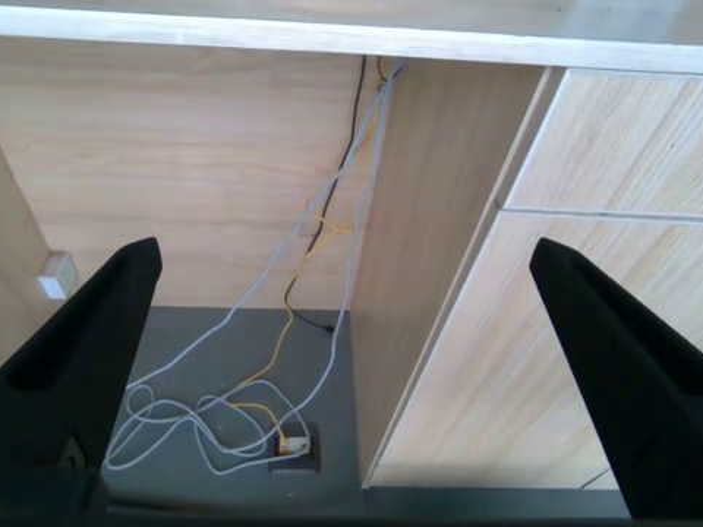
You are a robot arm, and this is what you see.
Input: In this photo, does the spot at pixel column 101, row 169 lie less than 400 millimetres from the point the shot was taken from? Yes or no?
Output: No
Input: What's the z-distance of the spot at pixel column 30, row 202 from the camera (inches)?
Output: Approx. 39.9 inches
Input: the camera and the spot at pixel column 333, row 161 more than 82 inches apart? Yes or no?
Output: No
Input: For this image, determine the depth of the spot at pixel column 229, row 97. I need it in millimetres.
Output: Approx. 866 millimetres
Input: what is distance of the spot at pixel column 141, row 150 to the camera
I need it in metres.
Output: Approx. 0.933 metres
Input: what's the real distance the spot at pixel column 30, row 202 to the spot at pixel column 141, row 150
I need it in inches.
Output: Approx. 12.0 inches
